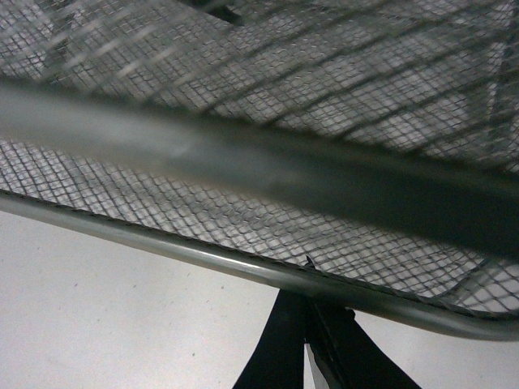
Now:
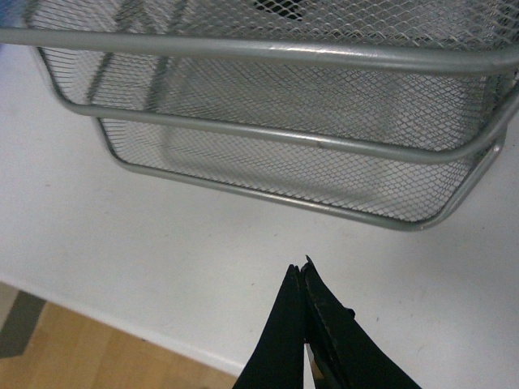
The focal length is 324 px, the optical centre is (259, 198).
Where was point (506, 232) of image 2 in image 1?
out of view
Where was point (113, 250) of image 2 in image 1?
[3, 307]
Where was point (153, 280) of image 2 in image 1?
[62, 351]
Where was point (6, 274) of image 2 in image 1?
out of view
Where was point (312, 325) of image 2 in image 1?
on the gripper
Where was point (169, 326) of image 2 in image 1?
out of view
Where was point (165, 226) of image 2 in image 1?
[75, 274]
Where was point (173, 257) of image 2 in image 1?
[88, 318]
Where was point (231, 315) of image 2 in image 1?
out of view
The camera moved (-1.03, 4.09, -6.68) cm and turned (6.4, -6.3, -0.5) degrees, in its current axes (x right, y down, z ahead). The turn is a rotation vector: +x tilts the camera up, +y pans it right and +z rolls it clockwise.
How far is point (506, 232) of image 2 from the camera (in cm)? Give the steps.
Same point in image 1: out of view, so can't triangulate
Depth by eye ≈ 19.1 cm
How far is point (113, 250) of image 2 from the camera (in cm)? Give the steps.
Same point in image 1: (3, 307)
Lens distortion: small
Corrected for the turn = (3, 307) rotated by (-6.4, 6.3, 0.5) degrees = (46, 337)
Parallax in y = 337 - 250 = 87 px
Pixels from centre = 337 - 198 = 139 px
Depth = (focal length * move down - pixels from centre * move ahead) / parallax = (324 * 4.09 - 139 * (-6.68)) / 87 = (1325.16 - (-928.52)) / 87 = 2253.68 / 87 = 25.9 cm
